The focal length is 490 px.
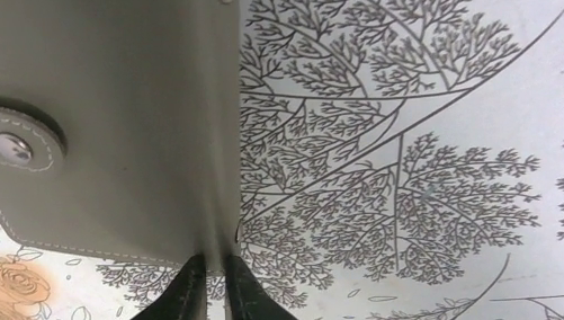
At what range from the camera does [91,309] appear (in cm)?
19.1

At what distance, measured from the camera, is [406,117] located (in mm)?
124

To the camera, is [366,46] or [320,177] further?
[320,177]

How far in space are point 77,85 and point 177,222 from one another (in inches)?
1.96

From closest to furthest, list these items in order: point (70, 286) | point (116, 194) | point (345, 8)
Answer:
point (345, 8) < point (116, 194) < point (70, 286)

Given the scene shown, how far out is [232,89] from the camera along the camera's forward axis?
118 mm

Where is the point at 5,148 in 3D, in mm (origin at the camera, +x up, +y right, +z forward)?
(3, -72, 118)

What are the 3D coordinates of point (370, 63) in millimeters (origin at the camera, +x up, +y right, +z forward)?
(22, 20, 116)

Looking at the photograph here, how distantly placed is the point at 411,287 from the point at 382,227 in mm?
30

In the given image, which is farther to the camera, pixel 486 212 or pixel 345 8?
pixel 486 212

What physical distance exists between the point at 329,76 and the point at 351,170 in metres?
0.029

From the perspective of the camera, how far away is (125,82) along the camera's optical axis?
0.109m

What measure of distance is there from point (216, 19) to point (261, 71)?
0.019m

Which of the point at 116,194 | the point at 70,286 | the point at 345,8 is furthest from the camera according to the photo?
the point at 70,286

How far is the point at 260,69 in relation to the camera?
11.9cm

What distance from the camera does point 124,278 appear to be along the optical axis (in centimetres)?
17.5

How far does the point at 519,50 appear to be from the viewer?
112 mm

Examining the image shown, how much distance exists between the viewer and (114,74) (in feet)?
0.352

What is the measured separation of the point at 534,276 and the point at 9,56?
157 millimetres

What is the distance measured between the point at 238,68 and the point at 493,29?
0.179ft

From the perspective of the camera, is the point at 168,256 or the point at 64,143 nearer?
the point at 64,143

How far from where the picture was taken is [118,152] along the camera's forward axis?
0.122 m

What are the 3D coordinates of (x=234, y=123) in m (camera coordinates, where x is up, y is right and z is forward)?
(0.009, -0.012, 0.124)
